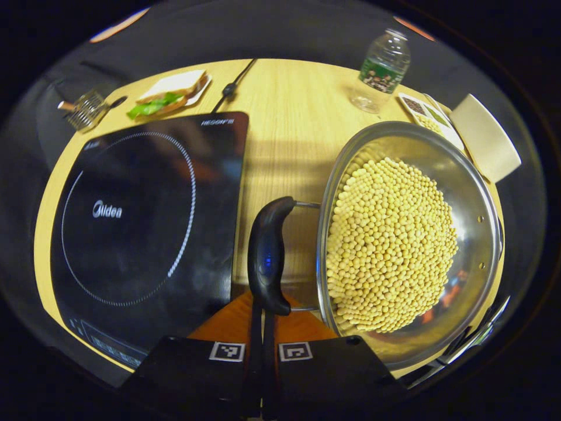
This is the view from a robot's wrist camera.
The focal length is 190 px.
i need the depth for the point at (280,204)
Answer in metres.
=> approx. 0.117 metres
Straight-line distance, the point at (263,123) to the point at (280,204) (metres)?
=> approx. 0.193 metres
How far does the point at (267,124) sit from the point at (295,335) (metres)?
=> approx. 0.277 metres
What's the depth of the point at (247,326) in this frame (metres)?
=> approx. 0.081 metres
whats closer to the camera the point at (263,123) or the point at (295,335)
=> the point at (295,335)
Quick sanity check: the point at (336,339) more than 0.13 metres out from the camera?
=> no
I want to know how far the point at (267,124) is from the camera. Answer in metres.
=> approx. 0.245 metres
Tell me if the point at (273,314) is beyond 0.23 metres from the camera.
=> no
